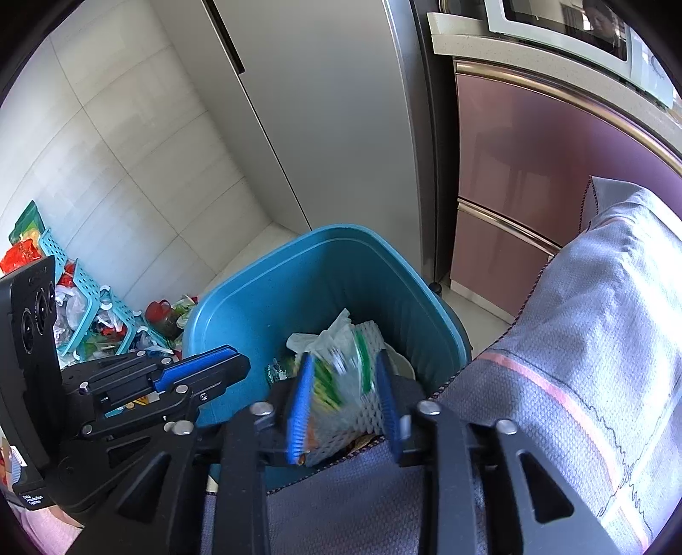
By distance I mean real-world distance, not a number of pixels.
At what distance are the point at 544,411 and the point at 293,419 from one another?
9.1 centimetres

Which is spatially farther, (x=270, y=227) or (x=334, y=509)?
(x=270, y=227)

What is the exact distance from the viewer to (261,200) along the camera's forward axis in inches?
47.34

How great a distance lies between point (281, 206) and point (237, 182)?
0.942 ft

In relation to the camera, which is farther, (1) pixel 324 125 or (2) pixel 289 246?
(1) pixel 324 125

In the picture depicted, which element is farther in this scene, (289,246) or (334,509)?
(289,246)

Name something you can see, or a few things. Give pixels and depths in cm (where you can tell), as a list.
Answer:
- teal basket (85, 299)
- red-lidded jar (160, 314): 102.9 cm

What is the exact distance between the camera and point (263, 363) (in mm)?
298

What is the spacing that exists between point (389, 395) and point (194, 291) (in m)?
1.421

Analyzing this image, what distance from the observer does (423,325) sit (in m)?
0.185

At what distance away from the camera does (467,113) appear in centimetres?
34.7

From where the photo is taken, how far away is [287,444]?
0.067 m

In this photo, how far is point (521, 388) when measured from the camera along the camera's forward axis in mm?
80

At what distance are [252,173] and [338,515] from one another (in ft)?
3.873

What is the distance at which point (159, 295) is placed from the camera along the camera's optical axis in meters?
1.097

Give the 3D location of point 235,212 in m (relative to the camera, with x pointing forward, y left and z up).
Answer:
(1.187, 0.537, 0.417)

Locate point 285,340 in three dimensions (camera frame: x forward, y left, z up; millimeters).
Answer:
(312, 69, -54)

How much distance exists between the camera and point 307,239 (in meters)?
0.230
